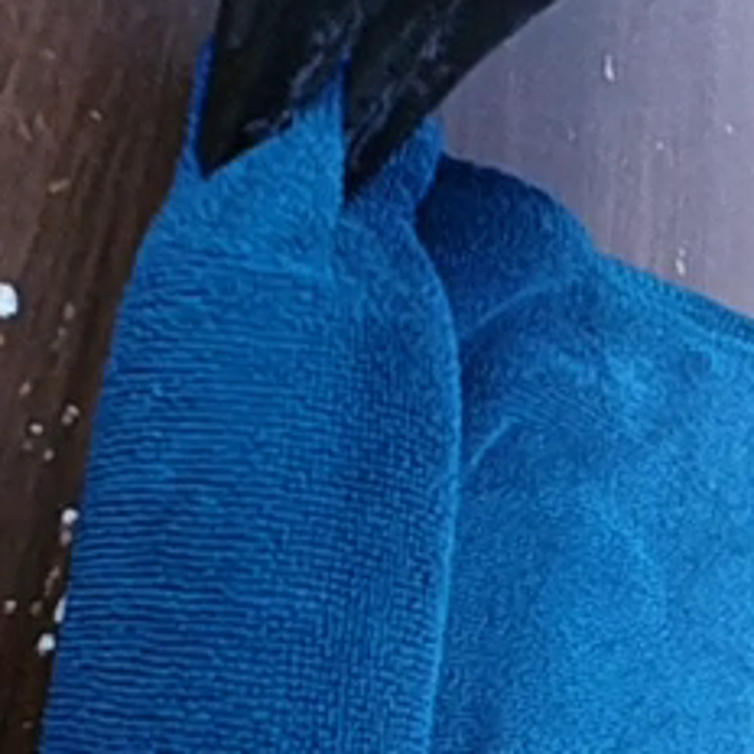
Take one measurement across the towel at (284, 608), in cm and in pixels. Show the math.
Physical size: about 4.1 cm
Endpoints: (72, 588), (444, 624)
Apparent size = sqrt((444 - 72)^2 + (624 - 588)^2) = 374 px
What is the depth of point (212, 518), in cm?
11.3
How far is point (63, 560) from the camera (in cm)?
13.9
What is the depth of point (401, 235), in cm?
14.1
